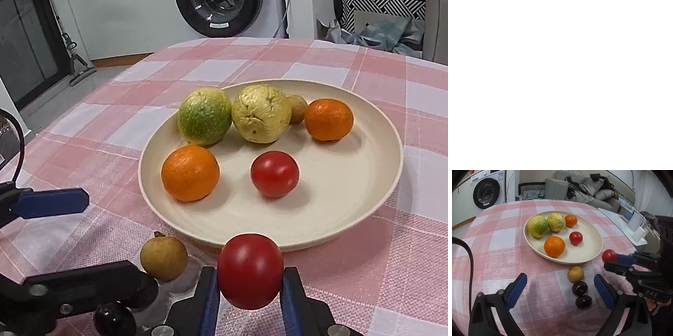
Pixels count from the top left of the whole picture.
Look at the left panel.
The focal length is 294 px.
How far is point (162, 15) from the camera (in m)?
1.43
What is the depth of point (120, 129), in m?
0.31
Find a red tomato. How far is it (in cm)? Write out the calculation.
Location: (250, 271)
Edge pixels: (243, 309), (255, 233)
Size in the image = √((255 - 243)² + (309 - 233)²) = 77 px
Real size ≈ 3.1 cm
Distance = focal length · real size / size in the image = 294 · 3.1 / 77 = 11.8 cm
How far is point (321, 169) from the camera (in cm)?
21.3
